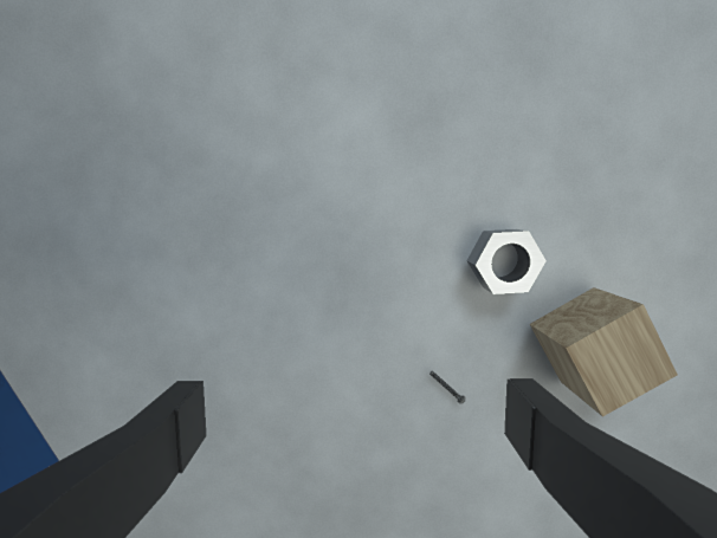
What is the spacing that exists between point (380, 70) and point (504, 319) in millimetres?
152

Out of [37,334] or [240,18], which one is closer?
[240,18]

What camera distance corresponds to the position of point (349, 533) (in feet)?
0.88

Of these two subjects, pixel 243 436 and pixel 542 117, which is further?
pixel 243 436

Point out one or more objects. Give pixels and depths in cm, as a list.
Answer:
- bolt (449, 388): 25.1 cm
- block (604, 349): 21.0 cm
- nut (522, 269): 23.6 cm

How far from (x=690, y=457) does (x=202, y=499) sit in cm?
29.7

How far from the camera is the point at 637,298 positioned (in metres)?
0.25

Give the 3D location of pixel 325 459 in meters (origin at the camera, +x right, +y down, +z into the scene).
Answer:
(-0.019, 0.113, 0.259)

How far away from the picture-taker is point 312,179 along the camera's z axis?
0.23m

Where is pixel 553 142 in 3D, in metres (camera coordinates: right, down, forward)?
(0.104, -0.068, 0.235)

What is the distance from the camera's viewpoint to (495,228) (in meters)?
0.24

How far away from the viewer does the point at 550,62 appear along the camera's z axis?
229 mm

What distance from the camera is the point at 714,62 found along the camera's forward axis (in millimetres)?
232

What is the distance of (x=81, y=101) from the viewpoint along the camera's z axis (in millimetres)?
223

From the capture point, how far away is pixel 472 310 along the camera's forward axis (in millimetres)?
248

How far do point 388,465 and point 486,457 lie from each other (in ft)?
0.20

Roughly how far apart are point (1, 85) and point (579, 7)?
29.5cm

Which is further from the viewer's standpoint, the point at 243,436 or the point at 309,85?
the point at 243,436
